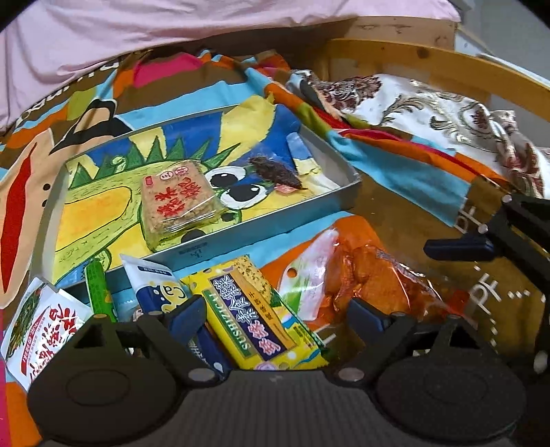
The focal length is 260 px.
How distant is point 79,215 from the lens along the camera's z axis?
0.258 metres

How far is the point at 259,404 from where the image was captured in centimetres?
4.9

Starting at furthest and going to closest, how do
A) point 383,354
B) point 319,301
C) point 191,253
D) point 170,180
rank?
point 170,180, point 191,253, point 319,301, point 383,354

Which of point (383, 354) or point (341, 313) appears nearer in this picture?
point (383, 354)

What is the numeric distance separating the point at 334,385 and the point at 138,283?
0.412 feet

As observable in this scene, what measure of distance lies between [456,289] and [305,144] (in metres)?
0.241

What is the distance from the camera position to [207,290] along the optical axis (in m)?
0.158

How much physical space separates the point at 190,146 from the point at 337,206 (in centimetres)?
23.3

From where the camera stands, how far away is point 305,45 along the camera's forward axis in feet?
1.906

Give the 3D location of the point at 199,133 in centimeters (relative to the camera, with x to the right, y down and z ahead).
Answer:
(-11.7, -16.1, 35.5)

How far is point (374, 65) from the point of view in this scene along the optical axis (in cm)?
43.6

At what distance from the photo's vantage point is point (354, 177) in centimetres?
24.0

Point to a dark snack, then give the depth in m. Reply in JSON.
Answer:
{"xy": [278, 171], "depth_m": 0.281}

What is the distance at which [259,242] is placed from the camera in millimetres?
226

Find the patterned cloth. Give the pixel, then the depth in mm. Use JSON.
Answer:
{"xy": [395, 165], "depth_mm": 256}

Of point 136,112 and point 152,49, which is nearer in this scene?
point 136,112

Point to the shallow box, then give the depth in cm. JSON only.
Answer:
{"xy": [240, 230], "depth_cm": 20.6}

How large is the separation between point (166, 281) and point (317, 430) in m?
0.137

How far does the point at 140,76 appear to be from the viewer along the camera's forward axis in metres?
0.375

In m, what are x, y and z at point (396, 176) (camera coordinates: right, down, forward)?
(0.135, -0.070, 0.258)

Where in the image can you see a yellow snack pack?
[254,309]

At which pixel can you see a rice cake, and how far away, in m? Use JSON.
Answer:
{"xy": [180, 199], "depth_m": 0.239}
